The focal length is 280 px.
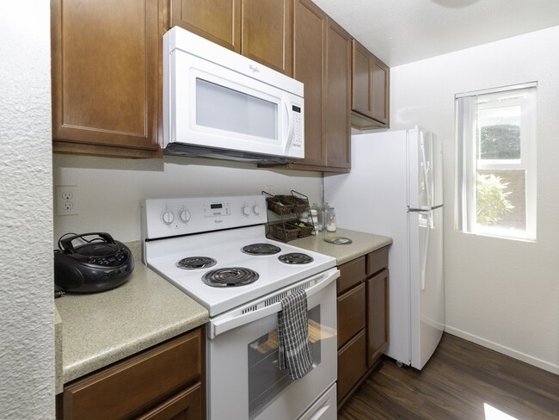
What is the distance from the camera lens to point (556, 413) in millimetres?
1594

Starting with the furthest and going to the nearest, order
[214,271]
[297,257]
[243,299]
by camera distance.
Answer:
[297,257]
[214,271]
[243,299]

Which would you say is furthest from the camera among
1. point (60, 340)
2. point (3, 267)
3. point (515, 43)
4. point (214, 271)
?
point (515, 43)

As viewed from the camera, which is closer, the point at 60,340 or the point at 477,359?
the point at 60,340

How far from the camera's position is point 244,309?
97cm

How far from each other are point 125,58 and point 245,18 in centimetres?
65

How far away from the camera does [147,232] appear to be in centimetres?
131

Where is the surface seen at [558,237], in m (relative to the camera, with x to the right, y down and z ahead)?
(1.90, 0.18, 1.92)

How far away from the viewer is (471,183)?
91.7 inches

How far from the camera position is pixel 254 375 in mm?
1052

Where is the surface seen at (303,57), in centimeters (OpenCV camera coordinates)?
(14, -92, 169)

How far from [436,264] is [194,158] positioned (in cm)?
190

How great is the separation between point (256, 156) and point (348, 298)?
3.09 feet

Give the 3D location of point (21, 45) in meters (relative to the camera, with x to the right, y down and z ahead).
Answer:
(-0.38, -0.24, 0.41)

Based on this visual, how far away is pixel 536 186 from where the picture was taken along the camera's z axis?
201cm

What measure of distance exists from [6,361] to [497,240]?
2.72 m

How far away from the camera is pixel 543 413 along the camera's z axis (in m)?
1.60

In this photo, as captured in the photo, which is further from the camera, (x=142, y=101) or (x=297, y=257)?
(x=297, y=257)

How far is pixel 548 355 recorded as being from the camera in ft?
6.46

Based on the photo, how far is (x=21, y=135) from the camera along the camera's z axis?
1.34ft

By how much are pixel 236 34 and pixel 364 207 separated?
1.41 meters

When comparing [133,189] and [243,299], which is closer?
[243,299]

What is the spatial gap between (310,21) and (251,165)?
3.13 ft
